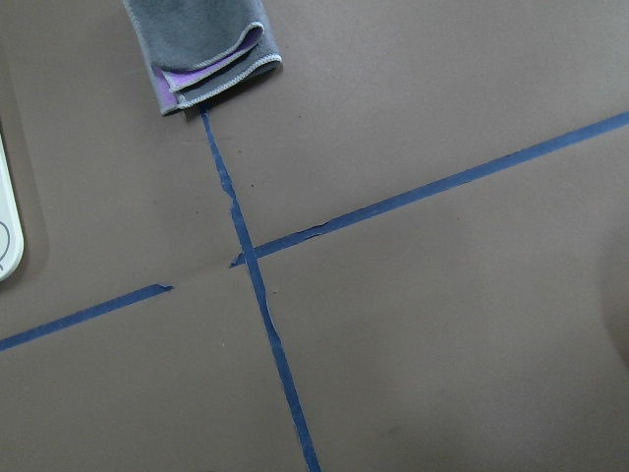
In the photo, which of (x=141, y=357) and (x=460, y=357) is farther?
(x=141, y=357)

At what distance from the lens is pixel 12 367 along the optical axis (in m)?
0.410

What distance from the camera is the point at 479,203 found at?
0.368 meters

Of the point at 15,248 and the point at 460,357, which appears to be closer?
the point at 460,357

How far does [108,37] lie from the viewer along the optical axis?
0.437 meters

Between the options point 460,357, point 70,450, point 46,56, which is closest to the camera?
point 460,357

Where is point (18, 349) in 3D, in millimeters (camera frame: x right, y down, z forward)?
(-270, 104, 411)

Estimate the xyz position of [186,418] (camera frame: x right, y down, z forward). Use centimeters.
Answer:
(-10.9, 15.4, 38.1)

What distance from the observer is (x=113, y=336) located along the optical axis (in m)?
0.399

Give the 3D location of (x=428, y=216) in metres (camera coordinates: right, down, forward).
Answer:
(0.092, -0.015, 0.373)

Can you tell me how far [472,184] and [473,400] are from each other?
0.559 feet

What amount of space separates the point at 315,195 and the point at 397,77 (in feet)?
0.405

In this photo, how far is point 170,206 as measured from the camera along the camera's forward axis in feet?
1.332

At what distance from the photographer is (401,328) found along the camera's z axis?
0.365 metres

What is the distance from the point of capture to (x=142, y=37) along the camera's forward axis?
40.8 centimetres

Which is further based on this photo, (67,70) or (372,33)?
(67,70)

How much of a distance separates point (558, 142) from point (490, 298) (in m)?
0.137

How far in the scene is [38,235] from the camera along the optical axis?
42.2cm

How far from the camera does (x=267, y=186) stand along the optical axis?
39.5cm

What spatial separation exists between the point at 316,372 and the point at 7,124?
380mm

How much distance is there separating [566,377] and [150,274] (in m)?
0.348

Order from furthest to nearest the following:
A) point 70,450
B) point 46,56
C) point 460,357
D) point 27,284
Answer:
point 46,56 > point 27,284 > point 70,450 > point 460,357

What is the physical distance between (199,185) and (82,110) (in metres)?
0.142
